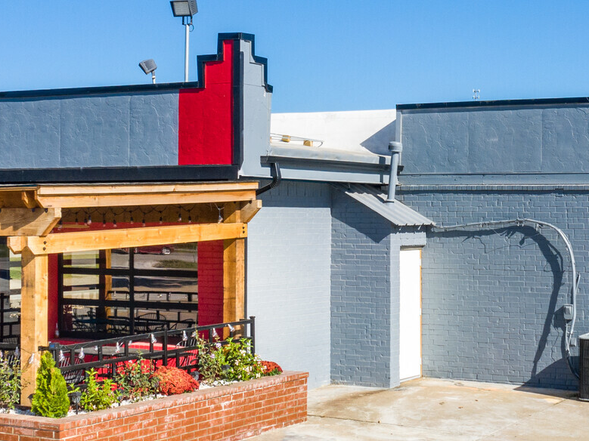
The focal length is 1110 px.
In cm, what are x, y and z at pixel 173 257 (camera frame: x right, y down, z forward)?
(-173, 54, 1588)

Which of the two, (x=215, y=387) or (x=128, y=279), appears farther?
(x=128, y=279)

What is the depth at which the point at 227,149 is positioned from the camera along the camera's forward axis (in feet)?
48.6

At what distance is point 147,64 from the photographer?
60.2 ft

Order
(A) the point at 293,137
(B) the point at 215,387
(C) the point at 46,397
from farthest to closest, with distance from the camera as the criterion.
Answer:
1. (A) the point at 293,137
2. (B) the point at 215,387
3. (C) the point at 46,397

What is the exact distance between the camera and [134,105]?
1558 cm

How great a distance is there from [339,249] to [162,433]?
5852 mm

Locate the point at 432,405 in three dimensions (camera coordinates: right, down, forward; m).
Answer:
(1.90, 2.56, 15.29)

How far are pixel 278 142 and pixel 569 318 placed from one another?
5185 millimetres

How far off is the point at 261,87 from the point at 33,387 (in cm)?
568

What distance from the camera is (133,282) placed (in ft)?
53.9

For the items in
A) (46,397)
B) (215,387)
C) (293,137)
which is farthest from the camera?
(293,137)

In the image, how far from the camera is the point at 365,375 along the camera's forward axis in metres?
16.7

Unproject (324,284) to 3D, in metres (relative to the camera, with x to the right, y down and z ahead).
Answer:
(0.45, 0.97, 16.75)

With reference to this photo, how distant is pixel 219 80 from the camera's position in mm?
14902

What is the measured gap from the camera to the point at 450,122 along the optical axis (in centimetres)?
1782

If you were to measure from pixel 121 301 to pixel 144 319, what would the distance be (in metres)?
0.51

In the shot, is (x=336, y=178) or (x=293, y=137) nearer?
(x=336, y=178)

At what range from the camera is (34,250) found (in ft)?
36.2

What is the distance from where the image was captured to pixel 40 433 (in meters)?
10.5

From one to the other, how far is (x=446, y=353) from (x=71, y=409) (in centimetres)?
790

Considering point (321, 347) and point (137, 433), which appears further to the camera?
point (321, 347)

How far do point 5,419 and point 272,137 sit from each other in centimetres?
906
